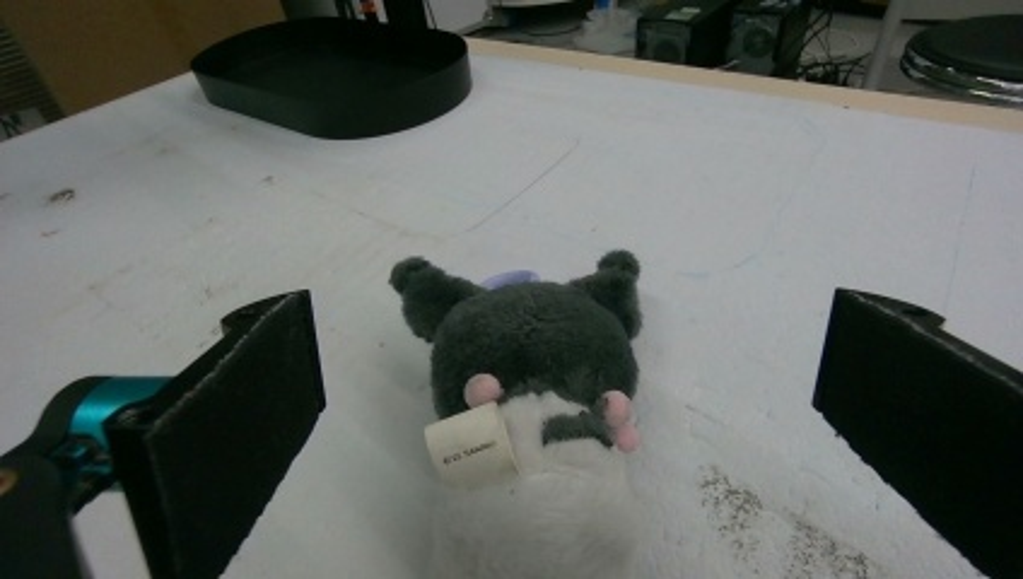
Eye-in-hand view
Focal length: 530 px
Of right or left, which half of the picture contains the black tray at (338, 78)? Left.
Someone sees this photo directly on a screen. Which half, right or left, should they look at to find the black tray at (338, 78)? Left.
